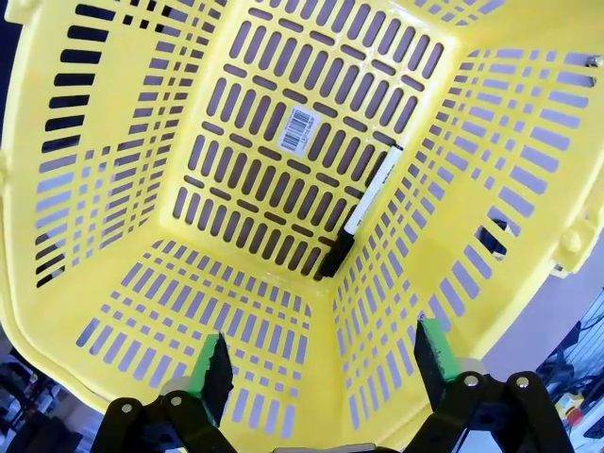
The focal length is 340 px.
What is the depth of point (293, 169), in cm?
29.3
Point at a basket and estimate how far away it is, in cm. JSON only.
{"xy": [168, 221], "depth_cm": 31.9}
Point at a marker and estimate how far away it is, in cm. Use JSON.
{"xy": [344, 241], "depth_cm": 31.0}
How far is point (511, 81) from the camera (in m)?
0.166
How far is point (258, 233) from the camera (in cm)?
32.0
